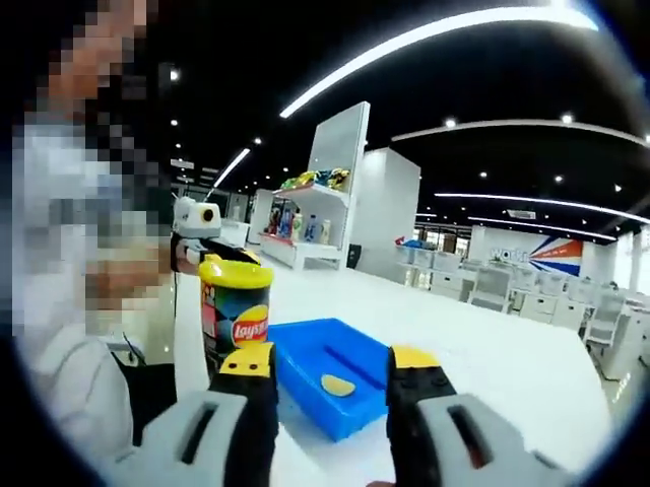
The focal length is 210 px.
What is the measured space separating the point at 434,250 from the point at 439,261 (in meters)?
0.188

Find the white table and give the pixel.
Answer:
(508, 365)

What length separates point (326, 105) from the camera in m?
2.639

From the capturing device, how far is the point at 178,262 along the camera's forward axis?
332 millimetres

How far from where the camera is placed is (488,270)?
1.856 m

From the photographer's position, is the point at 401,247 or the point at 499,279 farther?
the point at 401,247

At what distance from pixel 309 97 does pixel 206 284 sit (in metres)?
2.568

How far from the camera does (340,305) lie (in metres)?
0.736

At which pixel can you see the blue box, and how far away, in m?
[330, 370], 0.337 m

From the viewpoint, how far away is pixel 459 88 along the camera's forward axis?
5.475 feet

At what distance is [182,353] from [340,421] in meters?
0.298

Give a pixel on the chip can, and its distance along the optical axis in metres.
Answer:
(233,309), 0.147 metres

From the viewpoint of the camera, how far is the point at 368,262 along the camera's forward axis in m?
3.090

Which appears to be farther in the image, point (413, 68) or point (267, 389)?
point (413, 68)

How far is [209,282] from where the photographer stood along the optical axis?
14.4cm

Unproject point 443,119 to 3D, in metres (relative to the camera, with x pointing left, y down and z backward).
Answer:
(-1.487, -1.742, -2.344)

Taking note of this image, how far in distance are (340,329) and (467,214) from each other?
6672 millimetres

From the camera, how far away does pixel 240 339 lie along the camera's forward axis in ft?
0.493

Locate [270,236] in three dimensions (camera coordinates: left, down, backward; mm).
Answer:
(478, -52, -1505)

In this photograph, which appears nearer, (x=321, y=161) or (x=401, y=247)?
(x=321, y=161)
